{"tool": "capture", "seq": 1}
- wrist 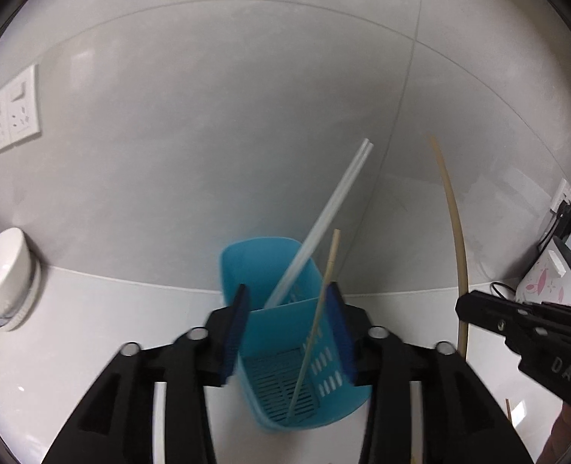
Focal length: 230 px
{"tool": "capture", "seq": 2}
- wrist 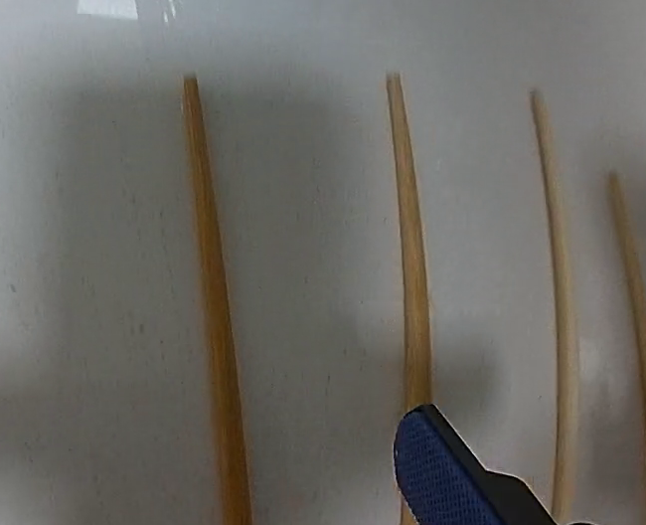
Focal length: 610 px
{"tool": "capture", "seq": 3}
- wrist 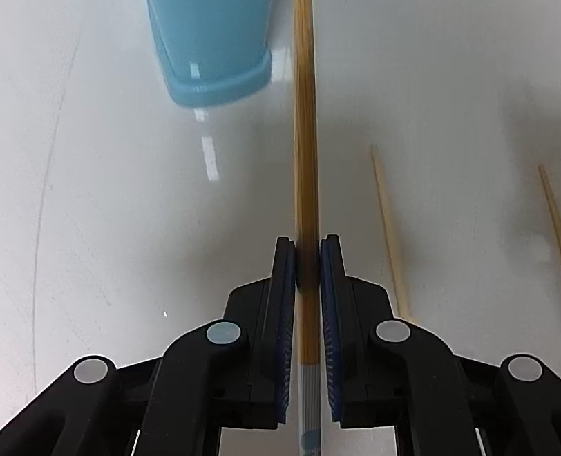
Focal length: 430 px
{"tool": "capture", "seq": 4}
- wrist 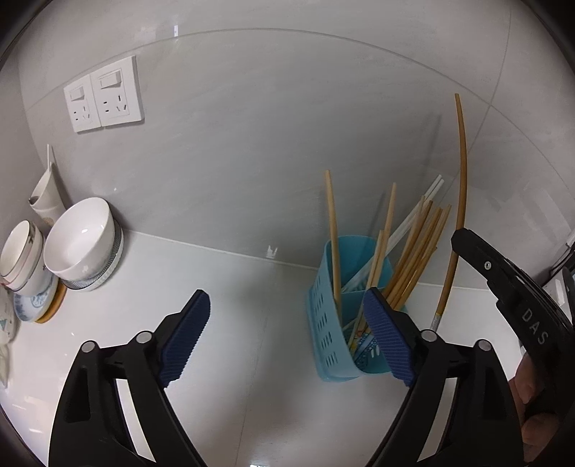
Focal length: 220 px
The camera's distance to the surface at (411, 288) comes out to 204 millimetres.
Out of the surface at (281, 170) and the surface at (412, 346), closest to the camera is the surface at (412, 346).
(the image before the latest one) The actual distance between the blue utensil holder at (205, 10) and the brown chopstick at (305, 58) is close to 109 millimetres.
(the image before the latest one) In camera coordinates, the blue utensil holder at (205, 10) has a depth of 207 millimetres.
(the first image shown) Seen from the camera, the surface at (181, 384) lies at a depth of 51 millimetres.
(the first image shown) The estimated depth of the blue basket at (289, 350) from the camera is 228 millimetres.
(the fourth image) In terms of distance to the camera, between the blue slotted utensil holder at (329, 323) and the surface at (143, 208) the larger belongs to the surface at (143, 208).
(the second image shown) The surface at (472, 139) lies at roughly 211 millimetres from the camera.
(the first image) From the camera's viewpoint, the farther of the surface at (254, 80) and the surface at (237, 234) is the surface at (237, 234).
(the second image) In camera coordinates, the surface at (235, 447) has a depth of 155 millimetres.
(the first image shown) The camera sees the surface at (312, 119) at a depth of 175 millimetres.
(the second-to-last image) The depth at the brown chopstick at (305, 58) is 132 millimetres.
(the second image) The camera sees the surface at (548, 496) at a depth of 186 millimetres.
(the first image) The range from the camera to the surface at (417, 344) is 267 millimetres.
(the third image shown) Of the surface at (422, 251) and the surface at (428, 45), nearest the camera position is the surface at (422, 251).
